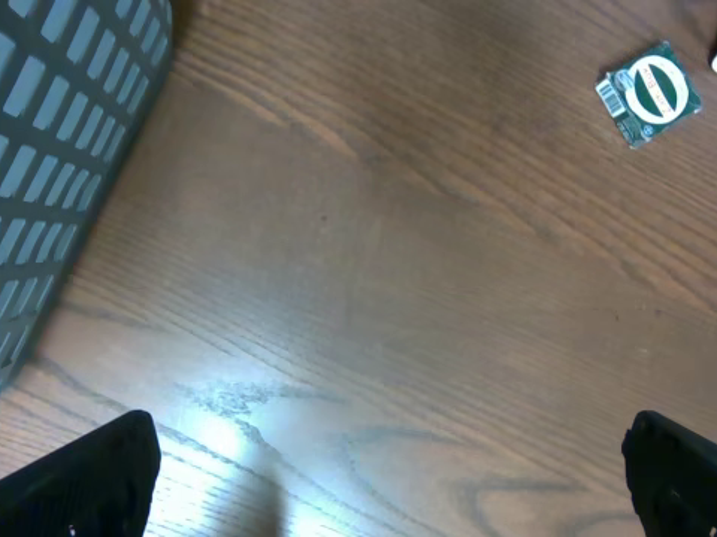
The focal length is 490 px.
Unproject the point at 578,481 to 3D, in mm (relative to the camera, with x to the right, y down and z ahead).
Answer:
(187, 181, 399)

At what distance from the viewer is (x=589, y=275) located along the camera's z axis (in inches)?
15.86

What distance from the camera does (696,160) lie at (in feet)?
1.343

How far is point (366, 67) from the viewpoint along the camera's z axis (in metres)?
0.397

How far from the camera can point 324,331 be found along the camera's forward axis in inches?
15.42

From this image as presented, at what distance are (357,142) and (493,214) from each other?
0.416 ft

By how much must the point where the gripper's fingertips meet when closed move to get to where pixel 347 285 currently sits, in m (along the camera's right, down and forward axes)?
(-0.013, -0.020, 0.298)

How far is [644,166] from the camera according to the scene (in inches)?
16.02

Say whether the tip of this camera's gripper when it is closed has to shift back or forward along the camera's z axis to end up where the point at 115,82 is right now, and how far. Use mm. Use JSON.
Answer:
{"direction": "forward", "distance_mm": 202}

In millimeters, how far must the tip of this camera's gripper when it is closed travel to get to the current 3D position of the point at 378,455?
320

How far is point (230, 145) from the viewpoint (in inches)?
15.39

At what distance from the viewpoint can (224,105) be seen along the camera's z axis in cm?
39.1

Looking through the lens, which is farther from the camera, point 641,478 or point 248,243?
point 248,243

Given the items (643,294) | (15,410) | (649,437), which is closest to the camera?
(649,437)

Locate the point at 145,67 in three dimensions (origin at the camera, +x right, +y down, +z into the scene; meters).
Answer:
(-0.141, -0.133, 0.329)

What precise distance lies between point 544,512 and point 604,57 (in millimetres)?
394

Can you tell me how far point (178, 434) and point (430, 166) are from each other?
0.962 feet

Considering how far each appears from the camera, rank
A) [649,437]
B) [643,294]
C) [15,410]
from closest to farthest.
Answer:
[649,437], [15,410], [643,294]

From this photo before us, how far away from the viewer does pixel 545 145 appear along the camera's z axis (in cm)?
40.3

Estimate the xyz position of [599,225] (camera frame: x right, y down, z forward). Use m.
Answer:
(0.207, -0.037, 0.404)

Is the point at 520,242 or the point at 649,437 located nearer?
the point at 649,437

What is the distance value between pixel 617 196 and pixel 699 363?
0.541 ft

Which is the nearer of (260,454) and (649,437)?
(649,437)

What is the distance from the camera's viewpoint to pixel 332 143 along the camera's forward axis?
1.294ft

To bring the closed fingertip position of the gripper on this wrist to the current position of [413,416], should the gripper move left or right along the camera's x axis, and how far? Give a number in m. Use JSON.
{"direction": "right", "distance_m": 0.040}

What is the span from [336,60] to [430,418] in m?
0.303

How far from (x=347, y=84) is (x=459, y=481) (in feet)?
1.111
